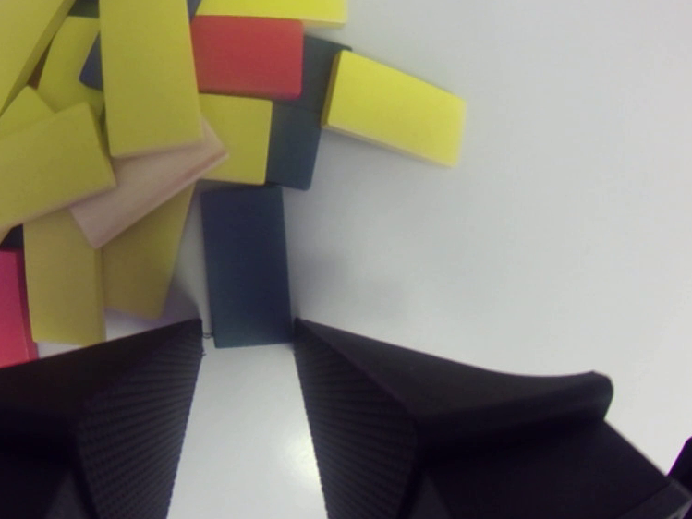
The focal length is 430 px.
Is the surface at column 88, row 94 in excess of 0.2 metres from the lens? no
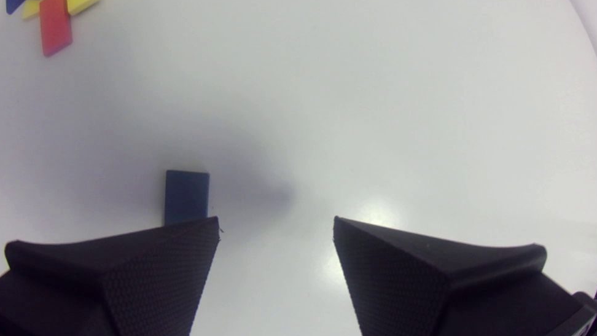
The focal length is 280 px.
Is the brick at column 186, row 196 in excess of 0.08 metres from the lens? yes
